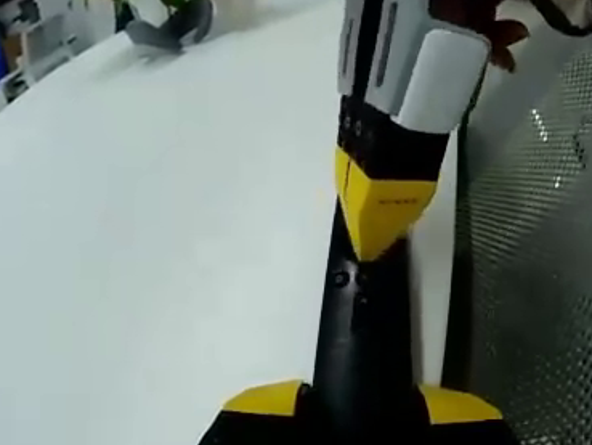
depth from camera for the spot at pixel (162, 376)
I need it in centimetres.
13.9

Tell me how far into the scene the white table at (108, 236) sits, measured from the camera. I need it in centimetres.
21.2

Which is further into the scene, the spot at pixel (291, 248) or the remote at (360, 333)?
spot at pixel (291, 248)

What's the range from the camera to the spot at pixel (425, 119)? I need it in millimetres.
87

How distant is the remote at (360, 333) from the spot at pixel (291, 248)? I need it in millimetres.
76

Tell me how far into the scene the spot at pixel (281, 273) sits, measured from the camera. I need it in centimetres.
17.1

